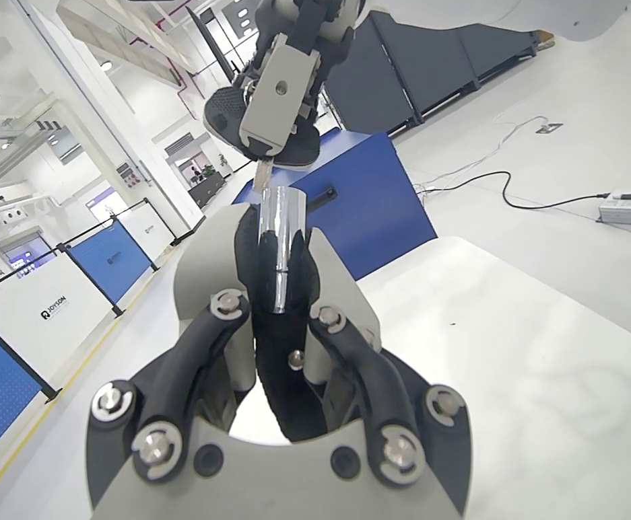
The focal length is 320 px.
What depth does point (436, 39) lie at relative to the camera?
358.3 centimetres

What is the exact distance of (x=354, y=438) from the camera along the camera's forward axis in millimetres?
68

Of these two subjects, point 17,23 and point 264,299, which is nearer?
point 264,299

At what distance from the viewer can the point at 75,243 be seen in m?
3.968

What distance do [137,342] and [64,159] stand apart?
5.184m

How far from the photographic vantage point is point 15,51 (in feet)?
12.901

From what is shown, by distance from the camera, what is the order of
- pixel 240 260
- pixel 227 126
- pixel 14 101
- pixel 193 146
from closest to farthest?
pixel 240 260 < pixel 227 126 < pixel 14 101 < pixel 193 146

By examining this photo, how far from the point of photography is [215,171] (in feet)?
24.550

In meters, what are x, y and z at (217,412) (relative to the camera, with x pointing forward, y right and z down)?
(0.084, -0.026, 0.040)

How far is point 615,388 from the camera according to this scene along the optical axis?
0.915 feet

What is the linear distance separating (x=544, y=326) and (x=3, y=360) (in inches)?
147.20

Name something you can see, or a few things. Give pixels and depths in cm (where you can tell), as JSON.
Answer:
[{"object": "lock", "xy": [281, 264], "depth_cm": 11.7}, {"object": "key", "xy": [262, 175]}]

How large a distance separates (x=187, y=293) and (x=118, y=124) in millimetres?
6249

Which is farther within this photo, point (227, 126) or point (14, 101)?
point (14, 101)

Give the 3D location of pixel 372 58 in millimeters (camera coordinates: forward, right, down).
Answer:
(3574, 669, -2307)

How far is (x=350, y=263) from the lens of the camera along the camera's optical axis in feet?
2.245

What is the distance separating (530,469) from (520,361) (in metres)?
0.107

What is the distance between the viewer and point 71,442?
6.373ft
